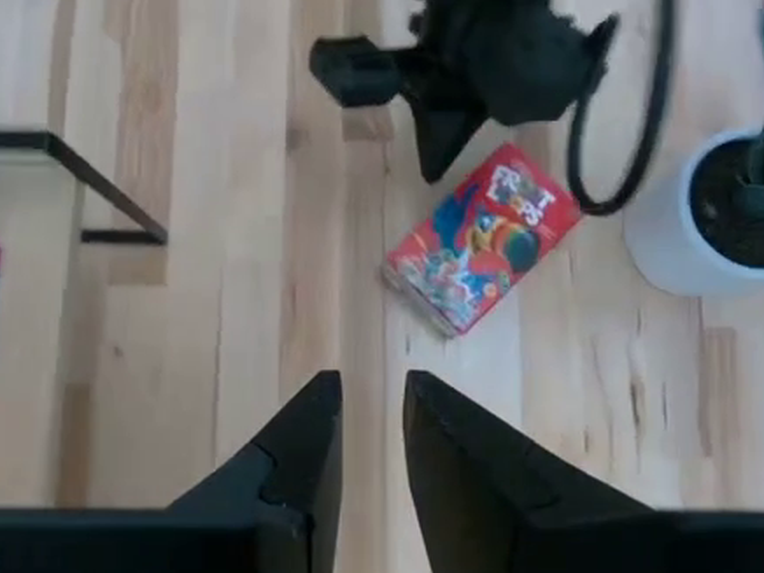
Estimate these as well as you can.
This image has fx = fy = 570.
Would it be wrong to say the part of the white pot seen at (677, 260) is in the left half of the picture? Yes
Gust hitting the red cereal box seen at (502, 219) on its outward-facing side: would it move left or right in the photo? Left
